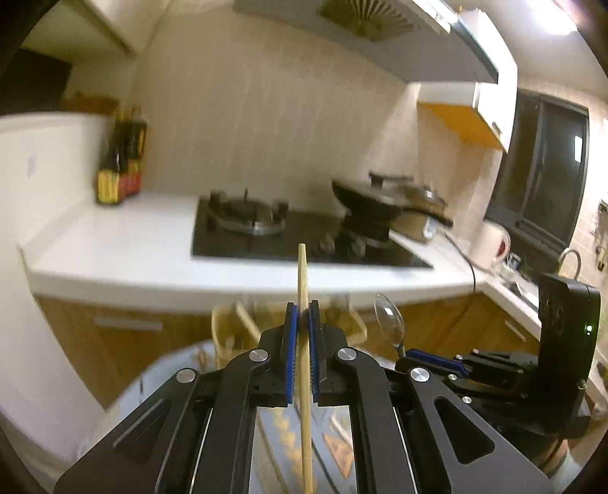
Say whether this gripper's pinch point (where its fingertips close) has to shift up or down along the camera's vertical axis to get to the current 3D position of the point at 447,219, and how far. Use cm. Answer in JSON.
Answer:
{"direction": "up", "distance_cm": 11.6}

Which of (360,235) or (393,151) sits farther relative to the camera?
(393,151)

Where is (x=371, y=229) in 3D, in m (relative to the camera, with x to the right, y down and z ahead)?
(0.222, -0.074, 0.752)

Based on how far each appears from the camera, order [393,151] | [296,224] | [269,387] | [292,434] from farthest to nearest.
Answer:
[393,151] > [296,224] > [292,434] > [269,387]

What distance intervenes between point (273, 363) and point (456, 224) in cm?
151.9

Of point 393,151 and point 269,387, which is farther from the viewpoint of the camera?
point 393,151

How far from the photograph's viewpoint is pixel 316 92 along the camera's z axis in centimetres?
75.1

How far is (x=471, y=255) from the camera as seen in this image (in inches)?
37.43

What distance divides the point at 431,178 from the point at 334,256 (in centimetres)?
101.4

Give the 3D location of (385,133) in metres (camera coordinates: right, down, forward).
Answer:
(0.378, -0.549, 0.939)

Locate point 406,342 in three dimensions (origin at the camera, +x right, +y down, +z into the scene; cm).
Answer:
(36.0, 31.7, 72.3)

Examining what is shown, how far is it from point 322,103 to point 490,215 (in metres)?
1.38

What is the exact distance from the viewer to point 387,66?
0.76m

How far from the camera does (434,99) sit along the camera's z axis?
0.81 m

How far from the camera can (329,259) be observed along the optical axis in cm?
52.5

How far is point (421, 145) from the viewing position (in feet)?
3.41

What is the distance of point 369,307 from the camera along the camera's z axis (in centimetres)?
50.0

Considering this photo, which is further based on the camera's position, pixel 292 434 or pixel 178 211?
pixel 178 211

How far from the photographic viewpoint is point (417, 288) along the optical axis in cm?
53.7

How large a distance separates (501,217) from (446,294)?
113.3 centimetres

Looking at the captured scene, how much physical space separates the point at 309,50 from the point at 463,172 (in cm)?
114.8

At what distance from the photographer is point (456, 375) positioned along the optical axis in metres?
0.13

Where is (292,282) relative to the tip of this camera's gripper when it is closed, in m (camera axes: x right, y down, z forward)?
(-0.019, 0.018, 0.277)

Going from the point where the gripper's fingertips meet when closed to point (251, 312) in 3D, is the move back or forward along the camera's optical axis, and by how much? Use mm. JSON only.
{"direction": "forward", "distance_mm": 137}

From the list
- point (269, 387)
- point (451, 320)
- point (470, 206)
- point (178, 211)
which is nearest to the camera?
point (269, 387)

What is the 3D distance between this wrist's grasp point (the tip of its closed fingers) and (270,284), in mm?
260

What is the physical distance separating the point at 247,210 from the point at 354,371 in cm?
55.6
